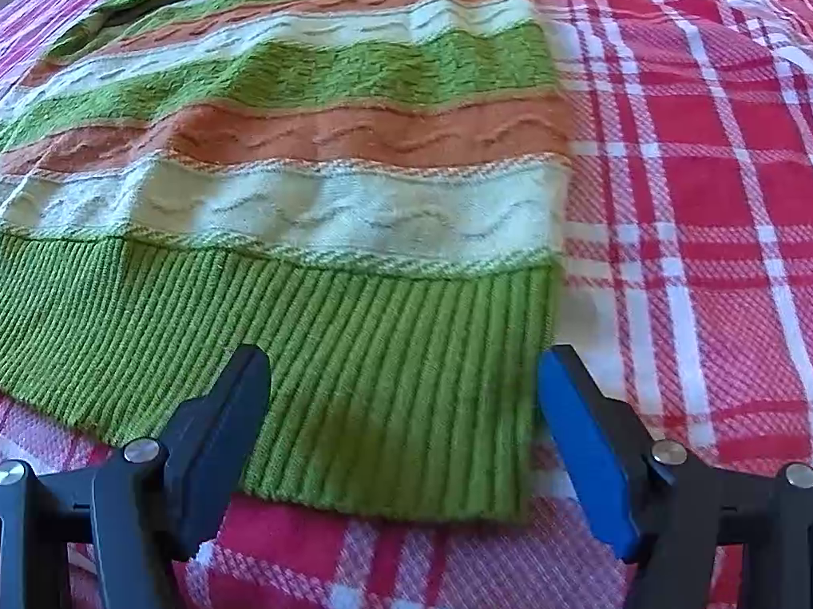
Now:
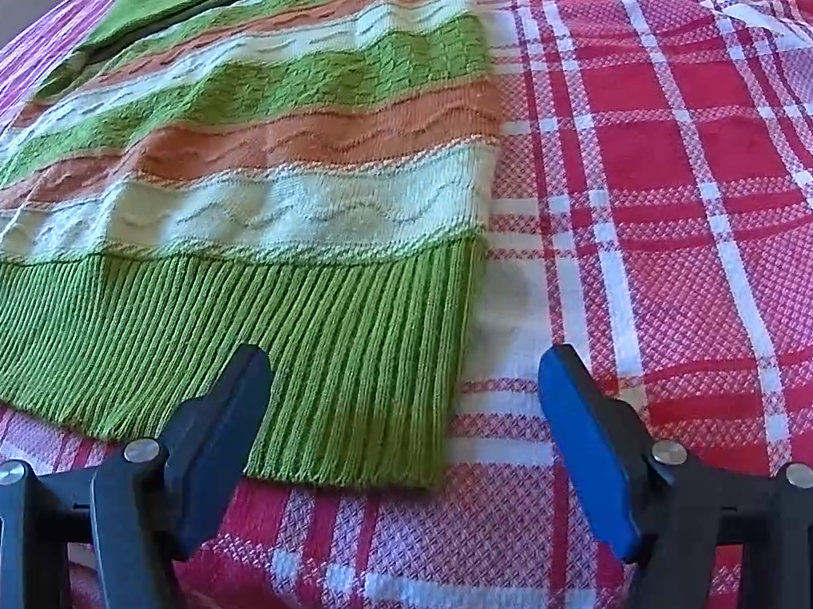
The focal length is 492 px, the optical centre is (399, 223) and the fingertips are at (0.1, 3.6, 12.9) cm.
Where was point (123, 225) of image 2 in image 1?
[150, 208]
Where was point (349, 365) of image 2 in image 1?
[422, 390]
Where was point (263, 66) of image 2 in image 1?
[310, 49]
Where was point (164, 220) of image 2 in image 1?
[197, 207]
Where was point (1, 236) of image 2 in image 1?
[4, 204]
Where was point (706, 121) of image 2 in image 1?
[763, 163]
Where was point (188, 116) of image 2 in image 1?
[227, 95]
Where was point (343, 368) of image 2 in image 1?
[414, 393]
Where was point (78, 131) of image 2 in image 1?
[96, 97]
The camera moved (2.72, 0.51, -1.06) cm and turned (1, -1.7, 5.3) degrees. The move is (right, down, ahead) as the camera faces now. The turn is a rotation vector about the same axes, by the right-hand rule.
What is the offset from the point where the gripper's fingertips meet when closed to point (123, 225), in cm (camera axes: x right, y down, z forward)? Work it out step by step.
In image 1: (150, 208)
Lens distortion: too large to triangulate
Depth by eye ≈ 19.2 cm
Right of the camera ≈ -12.2 cm
Down from the camera ≈ 0.1 cm
From the fingertips = (right, down, depth) - fingertips = (-12.2, 0.1, 19.2) - (0.1, 3.6, 12.9) = (-12.3, -3.5, 6.3) cm
Between the fingers? no
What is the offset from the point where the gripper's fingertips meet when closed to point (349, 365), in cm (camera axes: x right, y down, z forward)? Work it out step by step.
In image 1: (422, 390)
Lens distortion: small
Without the rotation = (422, 390) rotated by (-1, 1.7, -5.3) degrees = (453, 396)
Shift in x = 453 - 349 = 104 px
Pixels from centre = 453 - 399 = 54 px
Depth = (focal length * move right - pixels from centre * move ahead) / shift = (492 * 2.72 - 54 * (-1.06)) / 104 = (1338.24 - (-57.24)) / 104 = 1395.48 / 104 = 13.4 cm
Right of the camera = (x - centre x) * depth / focal length = (349 - 399) * 13.4 / 492 = -1.4 cm
Down from the camera = (y - centre y) * depth / focal length = (365 - 223) * 13.4 / 492 = 3.9 cm
From the fingertips = (right, down, depth) - fingertips = (-1.4, 3.9, 13.4) - (0.1, 3.6, 12.9) = (-1.5, 0.3, 0.5) cm
Between the fingers? yes
